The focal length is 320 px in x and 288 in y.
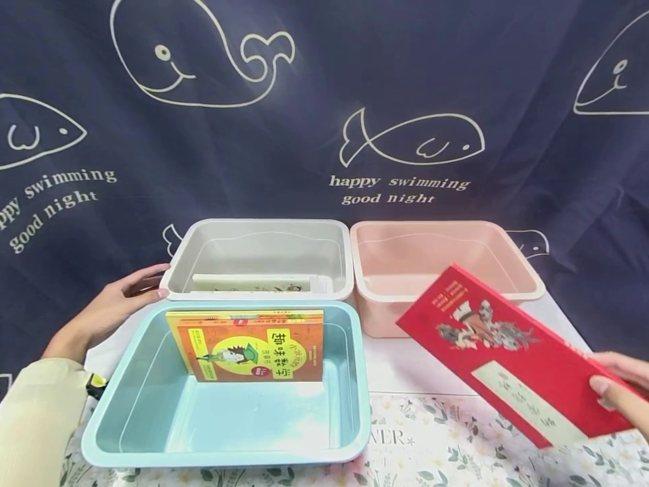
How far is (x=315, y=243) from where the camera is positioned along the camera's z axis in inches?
28.12

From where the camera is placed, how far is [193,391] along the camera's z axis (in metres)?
0.55

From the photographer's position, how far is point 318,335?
1.646 feet

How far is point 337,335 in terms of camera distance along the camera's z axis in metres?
0.53

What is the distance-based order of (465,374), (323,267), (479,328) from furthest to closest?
(323,267) → (465,374) → (479,328)

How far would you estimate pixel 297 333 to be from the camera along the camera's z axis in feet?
1.63

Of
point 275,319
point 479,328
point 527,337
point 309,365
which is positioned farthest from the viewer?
point 309,365

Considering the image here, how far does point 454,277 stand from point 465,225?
0.36m

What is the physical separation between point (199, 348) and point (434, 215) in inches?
20.24

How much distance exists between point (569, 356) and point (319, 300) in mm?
320

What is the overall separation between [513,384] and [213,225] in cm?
58.7

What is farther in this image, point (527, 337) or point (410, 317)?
point (410, 317)

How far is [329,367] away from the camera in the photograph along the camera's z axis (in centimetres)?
59.3

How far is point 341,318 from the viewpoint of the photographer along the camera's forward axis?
48.8 cm

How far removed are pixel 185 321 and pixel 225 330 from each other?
0.06 meters

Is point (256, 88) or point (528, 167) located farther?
point (528, 167)

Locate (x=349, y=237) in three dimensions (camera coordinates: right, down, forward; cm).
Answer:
(4.9, -1.2, 62.4)

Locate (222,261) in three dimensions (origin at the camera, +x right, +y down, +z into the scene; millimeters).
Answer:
(-234, 47, 732)

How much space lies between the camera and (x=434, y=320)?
16.39 inches

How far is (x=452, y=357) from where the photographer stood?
0.43m

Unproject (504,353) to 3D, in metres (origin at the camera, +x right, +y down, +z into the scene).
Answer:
(0.210, 0.143, 0.367)

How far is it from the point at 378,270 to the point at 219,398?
43.7 centimetres

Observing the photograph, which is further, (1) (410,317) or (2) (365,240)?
(2) (365,240)
